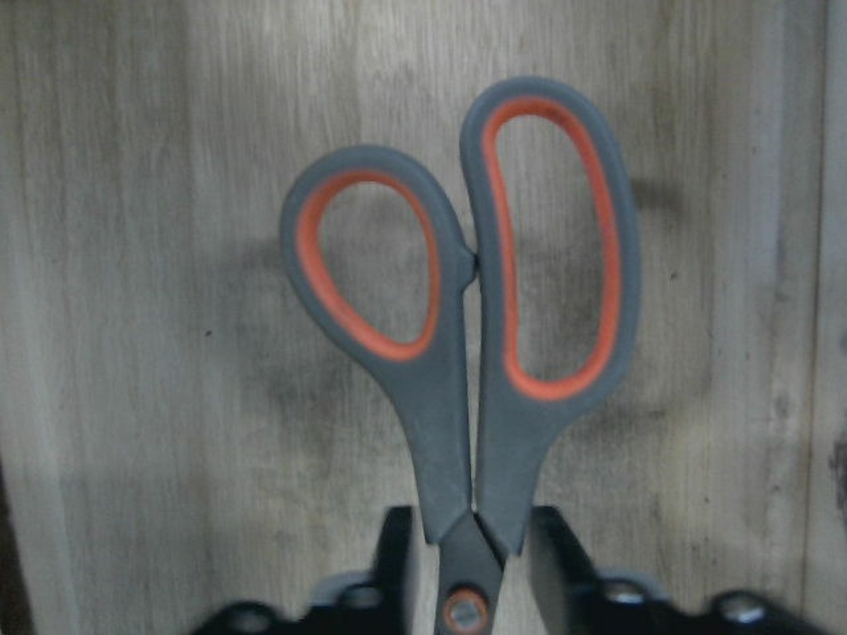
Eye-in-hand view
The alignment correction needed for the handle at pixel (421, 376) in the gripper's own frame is 1 inch left and 2 inches up.
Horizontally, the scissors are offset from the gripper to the right.
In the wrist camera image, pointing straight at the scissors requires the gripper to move up.
